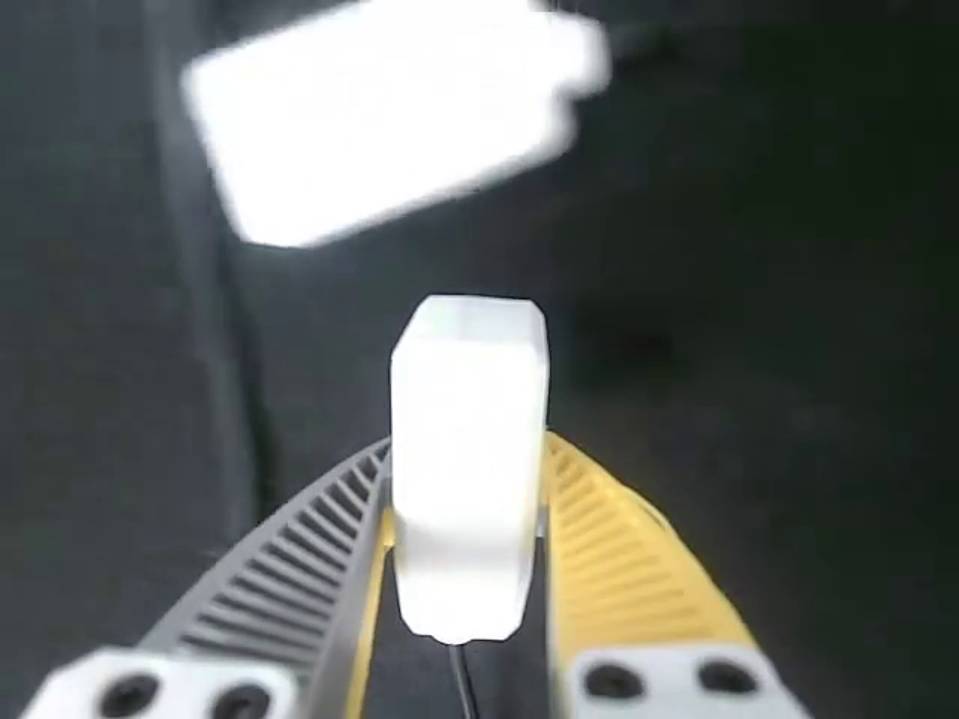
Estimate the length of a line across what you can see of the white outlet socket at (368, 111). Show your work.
Physical size ≈ 7.5 cm
Edge pixels: (210, 166), (604, 31)
Size in pixels = sqrt((604 - 210)^2 + (166 - 31)^2) = 416 px
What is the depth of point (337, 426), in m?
0.143
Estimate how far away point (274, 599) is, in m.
0.088
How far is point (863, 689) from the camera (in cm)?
14.9
